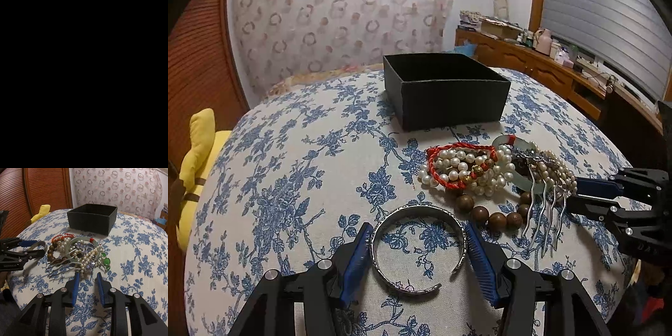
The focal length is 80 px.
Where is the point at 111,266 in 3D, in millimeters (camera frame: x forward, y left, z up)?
(140, -50, -27)

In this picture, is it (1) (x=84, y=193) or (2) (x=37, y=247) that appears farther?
(1) (x=84, y=193)

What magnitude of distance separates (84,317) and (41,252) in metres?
0.154

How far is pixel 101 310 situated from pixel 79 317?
0.034 m

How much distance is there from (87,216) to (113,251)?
11.0 centimetres

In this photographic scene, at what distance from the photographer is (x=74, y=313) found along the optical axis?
0.292 feet

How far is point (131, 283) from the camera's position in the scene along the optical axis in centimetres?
11.0

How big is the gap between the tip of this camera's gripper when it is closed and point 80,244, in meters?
0.065

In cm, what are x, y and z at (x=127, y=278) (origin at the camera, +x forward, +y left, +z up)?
(11.8, -7.5, -4.6)

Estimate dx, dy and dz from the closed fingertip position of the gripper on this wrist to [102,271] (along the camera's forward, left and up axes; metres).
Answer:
(0.007, -0.025, 0.008)

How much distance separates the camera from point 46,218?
39.4 centimetres

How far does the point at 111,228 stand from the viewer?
233 millimetres

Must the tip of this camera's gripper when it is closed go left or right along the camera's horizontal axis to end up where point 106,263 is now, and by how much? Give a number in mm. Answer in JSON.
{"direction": "right", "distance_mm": 32}

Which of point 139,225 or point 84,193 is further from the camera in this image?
point 84,193

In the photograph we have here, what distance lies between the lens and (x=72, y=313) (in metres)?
0.088

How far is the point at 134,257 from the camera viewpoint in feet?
0.482

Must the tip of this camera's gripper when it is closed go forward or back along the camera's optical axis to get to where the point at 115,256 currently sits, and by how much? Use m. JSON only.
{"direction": "forward", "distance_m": 0.028}

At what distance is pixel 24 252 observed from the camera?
0.417ft

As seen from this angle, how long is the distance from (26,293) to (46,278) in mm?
57

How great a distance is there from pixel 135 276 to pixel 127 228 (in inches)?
6.93

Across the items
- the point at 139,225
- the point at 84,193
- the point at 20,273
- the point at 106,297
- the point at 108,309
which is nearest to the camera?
the point at 106,297

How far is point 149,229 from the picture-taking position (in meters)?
0.229

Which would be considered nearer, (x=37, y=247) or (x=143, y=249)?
(x=143, y=249)

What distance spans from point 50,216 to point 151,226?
0.518 meters

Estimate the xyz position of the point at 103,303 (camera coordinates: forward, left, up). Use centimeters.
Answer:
(5.9, -1.7, -4.5)

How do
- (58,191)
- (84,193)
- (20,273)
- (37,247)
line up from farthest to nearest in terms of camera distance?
(84,193)
(58,191)
(37,247)
(20,273)

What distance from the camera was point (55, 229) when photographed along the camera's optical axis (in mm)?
264
